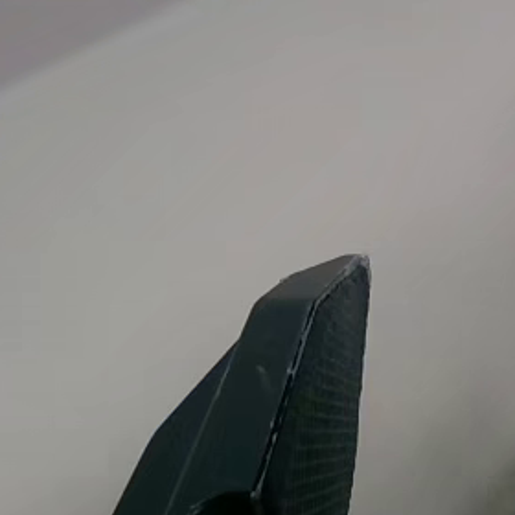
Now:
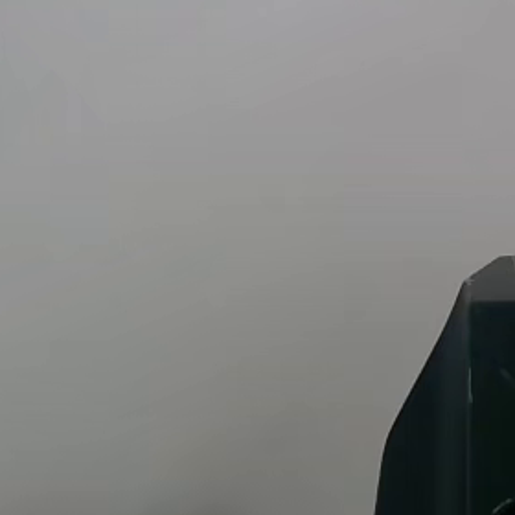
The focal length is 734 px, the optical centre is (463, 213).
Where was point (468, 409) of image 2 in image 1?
on the gripper
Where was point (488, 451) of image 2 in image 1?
on the gripper
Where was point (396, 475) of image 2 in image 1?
on the gripper
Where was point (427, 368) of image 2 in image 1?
on the gripper
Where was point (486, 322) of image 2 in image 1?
on the gripper
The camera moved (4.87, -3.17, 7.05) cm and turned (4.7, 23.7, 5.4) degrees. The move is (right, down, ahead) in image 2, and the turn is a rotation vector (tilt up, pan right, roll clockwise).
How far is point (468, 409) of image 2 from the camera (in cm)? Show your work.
Match in image 1: it moves with the camera, so can't triangulate
Depth ≈ 6.4 cm
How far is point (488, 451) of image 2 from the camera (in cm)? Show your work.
Match in image 1: it moves with the camera, so can't triangulate
Depth ≈ 6.0 cm
